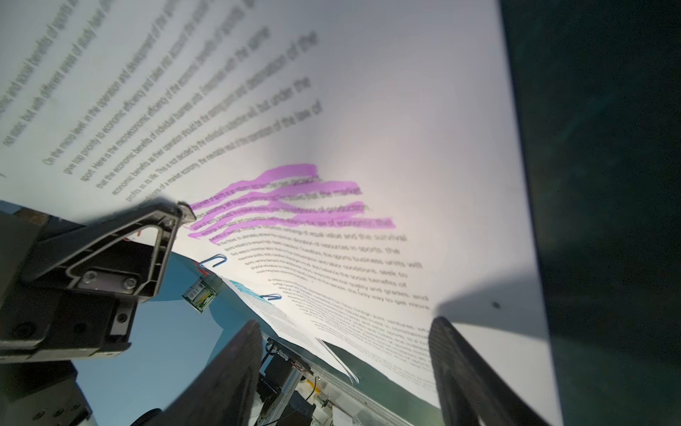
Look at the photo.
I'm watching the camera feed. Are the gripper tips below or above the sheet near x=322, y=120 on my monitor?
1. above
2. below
2
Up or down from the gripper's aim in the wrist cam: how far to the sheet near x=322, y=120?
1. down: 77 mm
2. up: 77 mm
2
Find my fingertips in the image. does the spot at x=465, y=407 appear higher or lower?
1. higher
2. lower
2
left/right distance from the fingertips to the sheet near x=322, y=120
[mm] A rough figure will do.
Left: 5 mm
